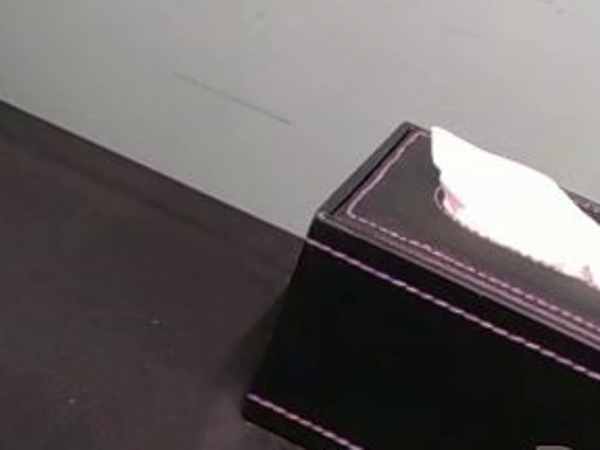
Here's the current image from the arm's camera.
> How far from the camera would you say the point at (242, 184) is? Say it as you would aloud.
Seven hundred forty-five millimetres.
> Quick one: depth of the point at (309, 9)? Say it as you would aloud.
Six hundred sixty-four millimetres.
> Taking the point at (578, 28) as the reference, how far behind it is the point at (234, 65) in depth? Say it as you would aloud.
One hundred eight millimetres.
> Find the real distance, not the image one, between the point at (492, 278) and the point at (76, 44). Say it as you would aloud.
Five hundred seventy-seven millimetres.
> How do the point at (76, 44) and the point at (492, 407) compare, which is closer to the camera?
The point at (492, 407).
